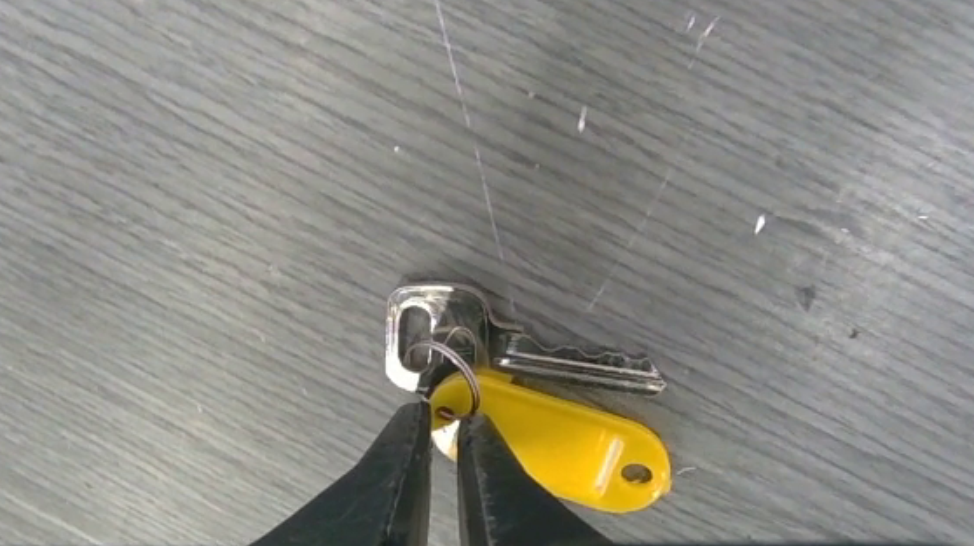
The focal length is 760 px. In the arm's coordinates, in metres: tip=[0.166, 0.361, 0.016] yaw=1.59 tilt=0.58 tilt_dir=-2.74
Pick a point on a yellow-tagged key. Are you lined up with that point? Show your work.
Yellow-tagged key: at (576, 443)
Going straight down, the gripper lands at: (448, 418)
Error right in the picture ≈ 0.027 m
Error up in the picture ≈ 0.000 m
Picture right, in the arm's axes = (cos(yaw), sin(yaw)) = (cos(1.59), sin(1.59)) = (-0.019, 1.000)
Picture up, in the arm's axes = (-sin(yaw), cos(yaw)) = (-1.000, -0.019)
Move = error right × picture right + error up × picture up = 0.027 × (-0.019, 1.000) + 0.000 × (-1.000, -0.019) = (-0.001, 0.027) m
Target = tip + move = (0.166, 0.361) + (-0.001, 0.027) = (0.165, 0.388) m
Length of the move = √((-0.001)² + 0.027²) = 0.027 m
Lined up (within 0.02 m)? 0.027 ≥ 0.02, so no
